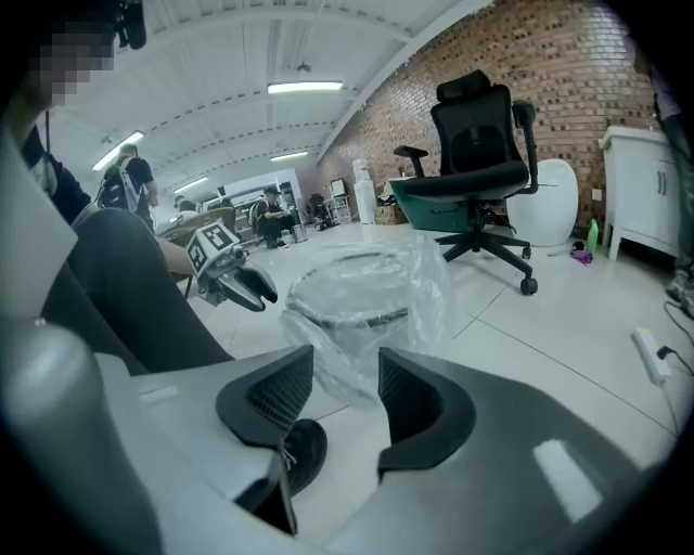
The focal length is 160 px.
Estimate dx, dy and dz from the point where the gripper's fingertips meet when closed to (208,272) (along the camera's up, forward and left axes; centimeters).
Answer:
(5.2, 13.6, 23.7)

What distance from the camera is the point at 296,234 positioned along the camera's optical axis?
283.2 centimetres

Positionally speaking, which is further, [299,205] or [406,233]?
[299,205]

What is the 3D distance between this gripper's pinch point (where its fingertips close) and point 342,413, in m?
0.303

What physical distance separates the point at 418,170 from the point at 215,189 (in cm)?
710.2

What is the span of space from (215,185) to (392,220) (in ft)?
21.068

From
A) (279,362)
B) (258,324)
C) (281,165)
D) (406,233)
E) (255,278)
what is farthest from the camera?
(281,165)

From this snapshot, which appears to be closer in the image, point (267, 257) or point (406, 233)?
point (406, 233)

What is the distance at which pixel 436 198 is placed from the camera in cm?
57.7

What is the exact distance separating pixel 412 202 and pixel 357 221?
258.4 cm

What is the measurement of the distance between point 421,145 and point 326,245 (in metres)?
1.951

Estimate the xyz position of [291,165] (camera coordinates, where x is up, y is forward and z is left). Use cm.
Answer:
(392.9, 522.9, 199.8)

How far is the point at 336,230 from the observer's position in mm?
3351

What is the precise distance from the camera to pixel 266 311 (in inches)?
30.17

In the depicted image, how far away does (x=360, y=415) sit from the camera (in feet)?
0.890

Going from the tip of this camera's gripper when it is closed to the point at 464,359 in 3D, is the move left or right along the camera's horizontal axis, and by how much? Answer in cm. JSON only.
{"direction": "right", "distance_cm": 30.4}

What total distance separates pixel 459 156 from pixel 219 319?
65.98 inches

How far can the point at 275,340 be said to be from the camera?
1.804ft

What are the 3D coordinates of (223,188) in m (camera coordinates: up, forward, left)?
(3.115, 4.839, 4.501)

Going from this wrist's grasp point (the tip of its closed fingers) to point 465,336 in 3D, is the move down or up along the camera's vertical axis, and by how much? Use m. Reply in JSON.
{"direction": "down", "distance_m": 0.130}

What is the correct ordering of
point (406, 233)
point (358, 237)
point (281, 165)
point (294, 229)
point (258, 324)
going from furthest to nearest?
point (281, 165)
point (294, 229)
point (358, 237)
point (406, 233)
point (258, 324)

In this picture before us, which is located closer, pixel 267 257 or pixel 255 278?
pixel 255 278

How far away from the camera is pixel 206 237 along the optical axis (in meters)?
0.240

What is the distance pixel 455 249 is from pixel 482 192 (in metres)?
0.298

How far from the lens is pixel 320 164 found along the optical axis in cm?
551.5

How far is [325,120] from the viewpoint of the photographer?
3440mm

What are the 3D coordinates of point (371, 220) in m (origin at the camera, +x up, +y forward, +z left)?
(1.043, 3.200, -0.521)
